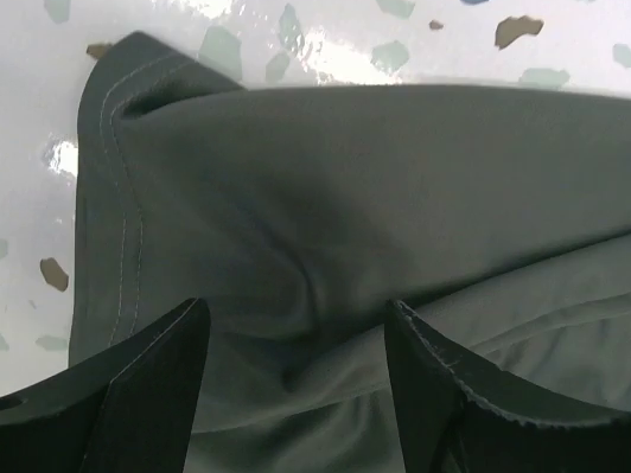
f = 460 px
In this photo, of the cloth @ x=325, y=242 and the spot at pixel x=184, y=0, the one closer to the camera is the spot at pixel x=184, y=0.
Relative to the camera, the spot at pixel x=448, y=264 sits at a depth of 20cm.
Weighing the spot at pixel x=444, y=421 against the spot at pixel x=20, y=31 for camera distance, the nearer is the spot at pixel x=444, y=421.
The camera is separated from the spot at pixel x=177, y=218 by 17cm.
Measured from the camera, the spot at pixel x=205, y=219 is 17cm away.
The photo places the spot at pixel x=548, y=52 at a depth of 17cm.
